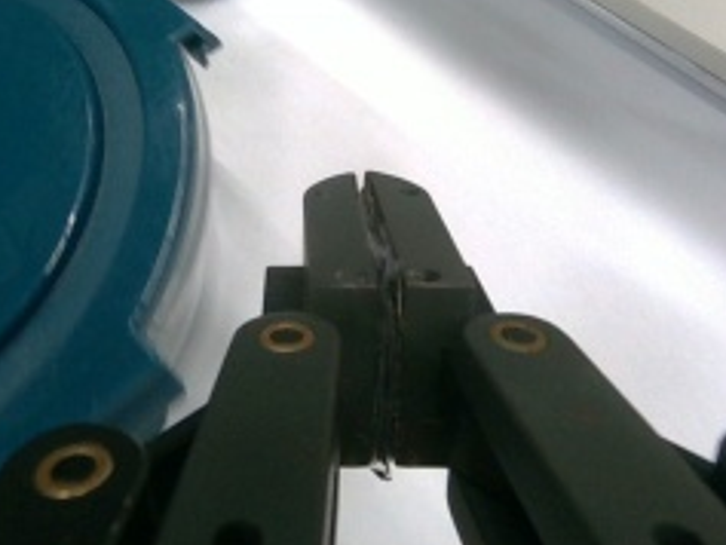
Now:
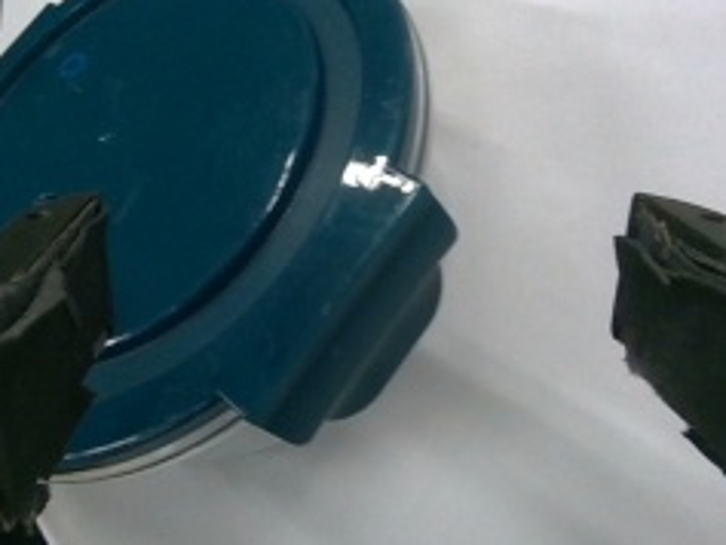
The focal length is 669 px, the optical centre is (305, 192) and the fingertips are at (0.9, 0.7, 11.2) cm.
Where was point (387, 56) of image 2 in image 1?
[155, 215]
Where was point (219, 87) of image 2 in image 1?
out of view
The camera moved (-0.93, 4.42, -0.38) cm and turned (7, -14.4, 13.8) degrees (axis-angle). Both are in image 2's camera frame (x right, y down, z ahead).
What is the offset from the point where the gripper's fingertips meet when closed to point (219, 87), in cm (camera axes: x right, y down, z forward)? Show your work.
Match in image 1: out of view, so can't triangulate
Depth by eye ≈ 15.0 cm
Right of the camera = (x - centre x) · depth / focal length = (219 - 305) · 15.0 / 669 = -1.9 cm
Down from the camera = (y - centre y) · depth / focal length = (87 - 192) · 15.0 / 669 = -2.4 cm
Offset = (right, down, depth) - fingertips = (-1.9, -2.4, 15.0) - (0.9, 0.7, 11.2) = (-2.8, -3.1, 3.8) cm
If I closed now, would that point be between the fingertips? no
